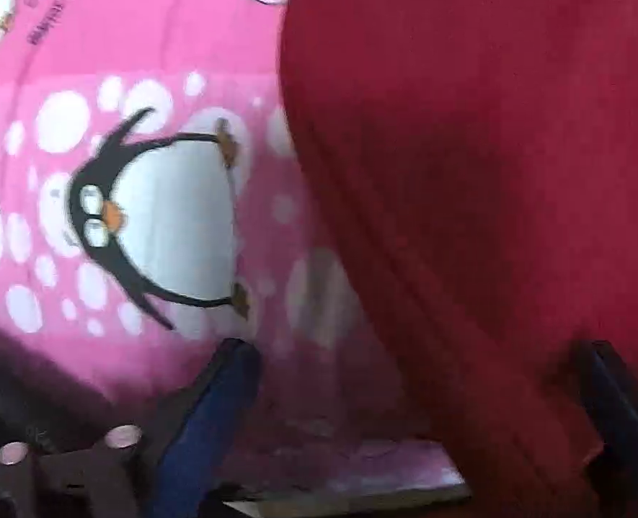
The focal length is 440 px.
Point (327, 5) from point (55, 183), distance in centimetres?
8.7 cm
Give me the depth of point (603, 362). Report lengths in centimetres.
8.3 cm
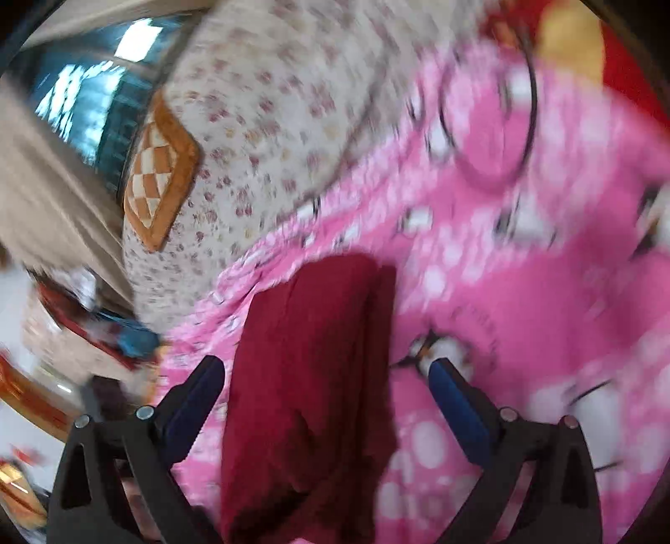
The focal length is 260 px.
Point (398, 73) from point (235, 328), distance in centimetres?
56.5 cm
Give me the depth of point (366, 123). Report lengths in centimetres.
32.7 cm
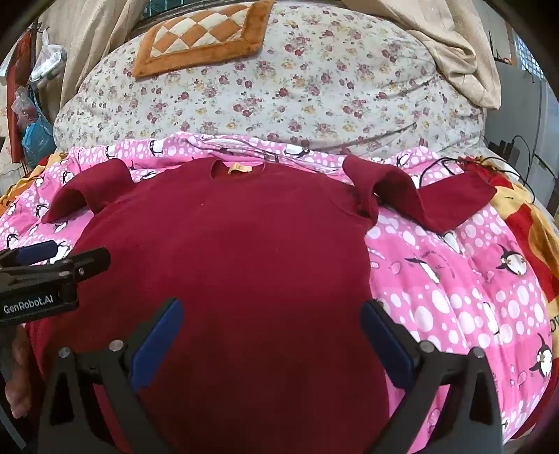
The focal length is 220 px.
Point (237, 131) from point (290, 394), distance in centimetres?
46.3 cm
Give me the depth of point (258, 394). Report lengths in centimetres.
10.4 cm
